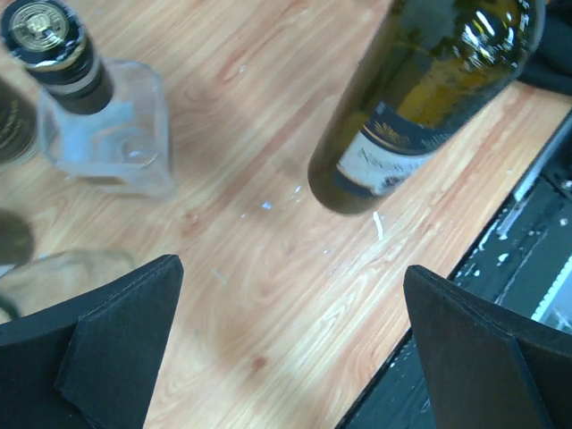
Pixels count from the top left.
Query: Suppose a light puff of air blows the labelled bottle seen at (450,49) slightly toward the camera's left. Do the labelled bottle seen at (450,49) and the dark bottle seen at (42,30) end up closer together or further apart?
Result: closer together
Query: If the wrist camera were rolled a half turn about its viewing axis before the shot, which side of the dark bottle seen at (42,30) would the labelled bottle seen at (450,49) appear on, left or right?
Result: left
